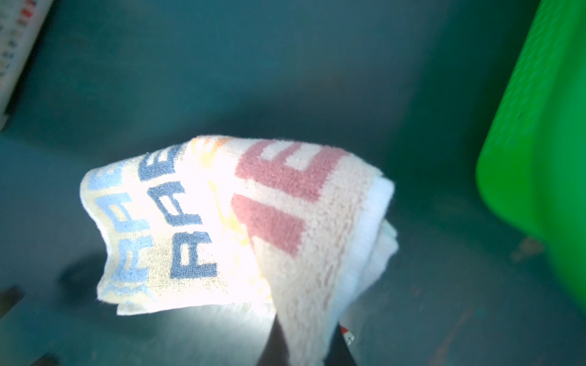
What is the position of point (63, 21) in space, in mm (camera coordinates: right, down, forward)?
(-242, -144, 214)

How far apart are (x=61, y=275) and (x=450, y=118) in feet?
1.264

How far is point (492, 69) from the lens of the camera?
0.154m

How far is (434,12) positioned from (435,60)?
35mm

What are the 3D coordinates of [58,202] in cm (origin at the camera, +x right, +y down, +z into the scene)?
(-24.2, 3.3, 21.0)

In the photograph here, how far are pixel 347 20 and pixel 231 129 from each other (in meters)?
0.130

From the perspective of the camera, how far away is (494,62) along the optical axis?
153mm

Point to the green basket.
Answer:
[538, 158]

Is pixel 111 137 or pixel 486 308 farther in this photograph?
pixel 111 137

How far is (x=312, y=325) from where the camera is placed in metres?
0.063

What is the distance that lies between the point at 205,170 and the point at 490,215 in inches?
8.07

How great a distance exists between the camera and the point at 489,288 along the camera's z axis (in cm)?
15.2

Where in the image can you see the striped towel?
[222,221]

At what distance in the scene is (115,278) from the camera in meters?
0.172

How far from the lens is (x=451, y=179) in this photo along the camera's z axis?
0.514ft

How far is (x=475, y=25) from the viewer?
0.511 feet

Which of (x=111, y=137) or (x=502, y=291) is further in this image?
(x=111, y=137)

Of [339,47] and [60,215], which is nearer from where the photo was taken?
[339,47]

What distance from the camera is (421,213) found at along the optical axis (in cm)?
15.9
